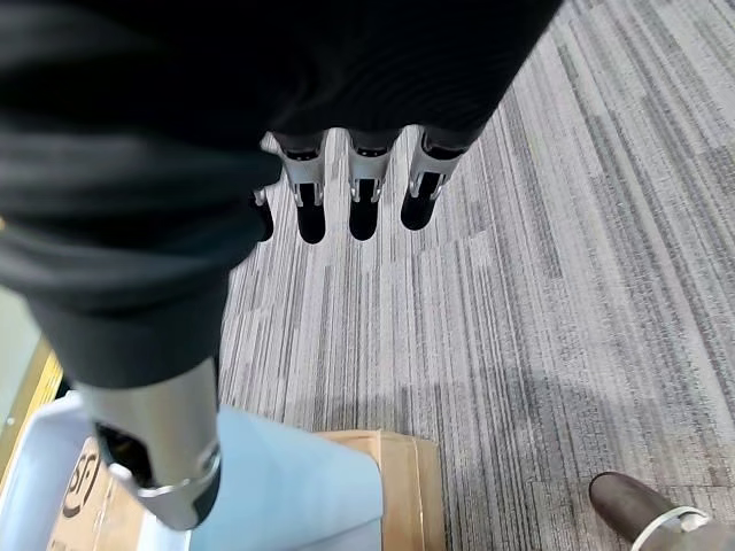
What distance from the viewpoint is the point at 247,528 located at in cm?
26.6

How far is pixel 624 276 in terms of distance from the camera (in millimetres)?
562

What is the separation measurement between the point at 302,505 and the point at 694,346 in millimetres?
544

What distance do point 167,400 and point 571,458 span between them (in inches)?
23.46

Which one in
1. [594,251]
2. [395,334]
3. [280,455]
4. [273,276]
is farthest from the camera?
[273,276]

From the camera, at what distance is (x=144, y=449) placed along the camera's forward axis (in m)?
0.08

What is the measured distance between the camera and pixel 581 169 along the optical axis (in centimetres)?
66.3

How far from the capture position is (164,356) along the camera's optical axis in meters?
0.07

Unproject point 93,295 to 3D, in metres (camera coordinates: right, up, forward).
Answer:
(-0.039, 0.000, 0.056)

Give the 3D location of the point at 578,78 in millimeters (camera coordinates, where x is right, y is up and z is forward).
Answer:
(466, 438, 741)

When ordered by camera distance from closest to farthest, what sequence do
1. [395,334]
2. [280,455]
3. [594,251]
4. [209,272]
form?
[209,272] → [280,455] → [594,251] → [395,334]

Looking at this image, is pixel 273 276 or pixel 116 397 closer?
pixel 116 397

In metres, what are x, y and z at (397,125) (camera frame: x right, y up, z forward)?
(0.011, 0.038, 0.083)

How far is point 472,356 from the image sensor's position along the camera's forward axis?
25.00 inches

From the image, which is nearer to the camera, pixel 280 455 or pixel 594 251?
pixel 280 455

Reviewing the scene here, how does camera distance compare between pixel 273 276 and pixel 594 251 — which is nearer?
pixel 594 251

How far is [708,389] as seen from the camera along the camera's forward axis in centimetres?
46.1

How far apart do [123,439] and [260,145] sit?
6.4 cm

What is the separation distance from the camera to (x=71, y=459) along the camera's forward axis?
0.43 m

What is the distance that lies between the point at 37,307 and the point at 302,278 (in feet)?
2.96

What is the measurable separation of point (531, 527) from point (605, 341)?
28.6 centimetres

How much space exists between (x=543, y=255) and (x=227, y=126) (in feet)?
2.25

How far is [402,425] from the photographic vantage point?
65.3 centimetres
